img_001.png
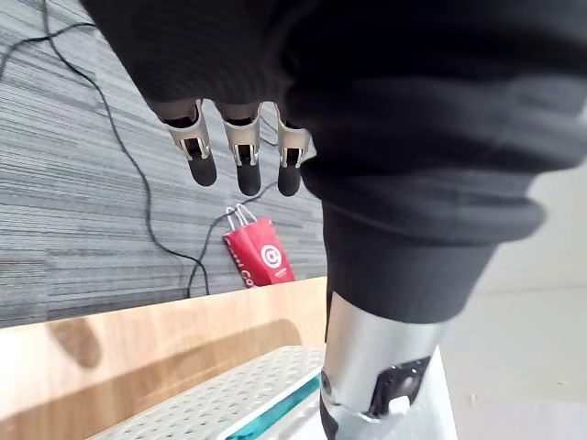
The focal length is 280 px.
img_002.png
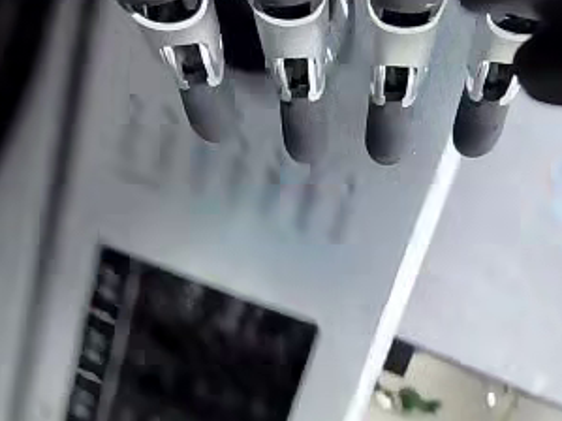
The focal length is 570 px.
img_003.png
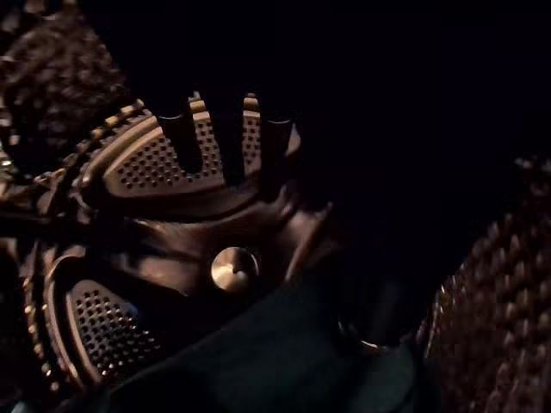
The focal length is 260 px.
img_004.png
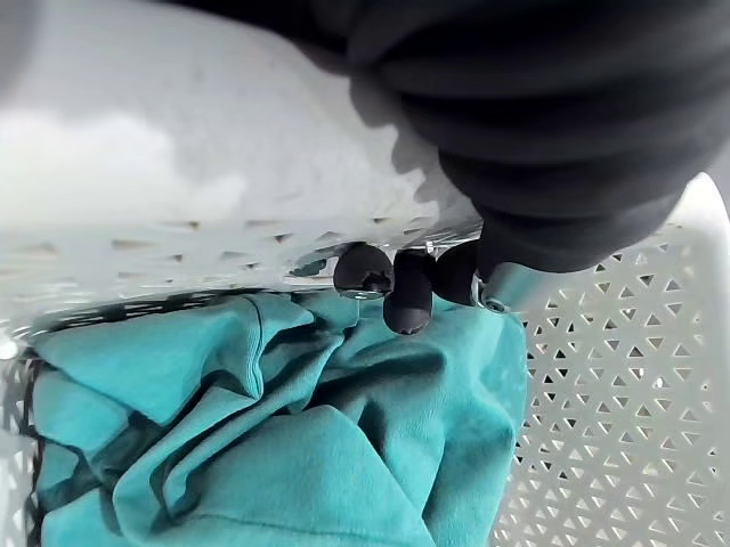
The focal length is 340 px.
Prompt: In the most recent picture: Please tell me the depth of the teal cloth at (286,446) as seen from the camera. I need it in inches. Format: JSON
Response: {"value_in": 4}

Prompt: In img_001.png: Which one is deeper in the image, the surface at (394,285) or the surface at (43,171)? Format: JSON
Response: {"value": "surface at (43,171)"}

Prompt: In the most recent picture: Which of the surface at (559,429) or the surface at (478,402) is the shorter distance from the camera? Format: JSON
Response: {"value": "surface at (478,402)"}

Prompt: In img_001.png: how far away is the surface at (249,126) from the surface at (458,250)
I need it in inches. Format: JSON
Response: {"value_in": 5}

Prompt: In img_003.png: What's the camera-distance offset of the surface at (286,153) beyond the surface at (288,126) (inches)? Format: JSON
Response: {"value_in": 1}

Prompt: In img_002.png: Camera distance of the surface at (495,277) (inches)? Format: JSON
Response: {"value_in": 10}

